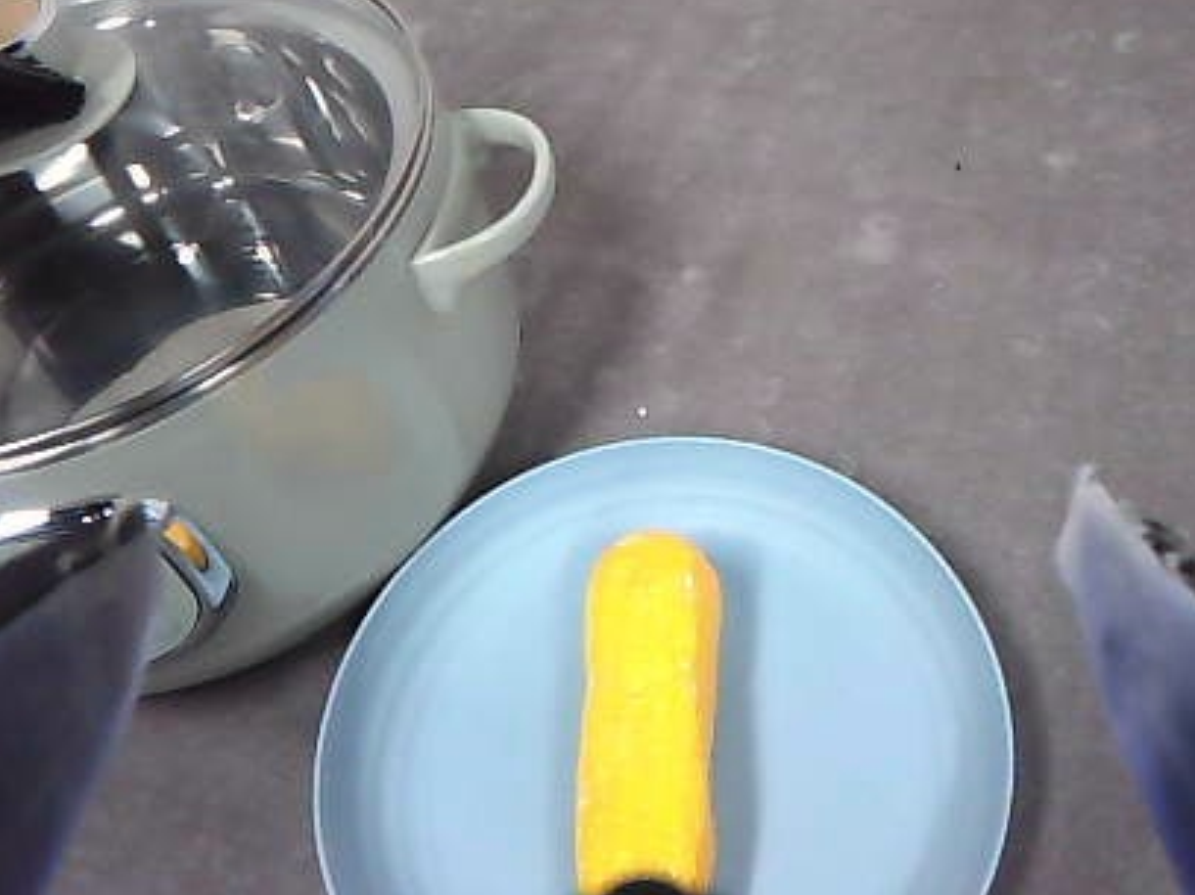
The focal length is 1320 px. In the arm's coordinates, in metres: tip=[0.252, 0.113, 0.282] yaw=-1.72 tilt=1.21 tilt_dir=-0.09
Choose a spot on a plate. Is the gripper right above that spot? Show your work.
Plate: at (835, 699)
Going straight down, the gripper lands: below the image
Offset right in the image ≈ 0.031 m
Offset up in the image ≈ 0.130 m
Image right, in the arm's axes = (cos(yaw), sin(yaw)) = (cos(-1.72), sin(-1.72)) = (-0.149, -0.989)
Image up, in the arm's axes = (-sin(yaw), cos(yaw)) = (0.989, -0.149)
Move = offset right * image right + offset up * image up = 0.031 * (-0.149, -0.989) + 0.130 * (0.989, -0.149) = (0.124, -0.050) m
New position = tip + move = (0.252, 0.113) + (0.124, -0.050) = (0.376, 0.063) m
Distance to move = sqrt(0.124^2 + (-0.050)^2) = 0.134 m
Lined up (within 0.02 m)? 0.134 >= 0.02, so no
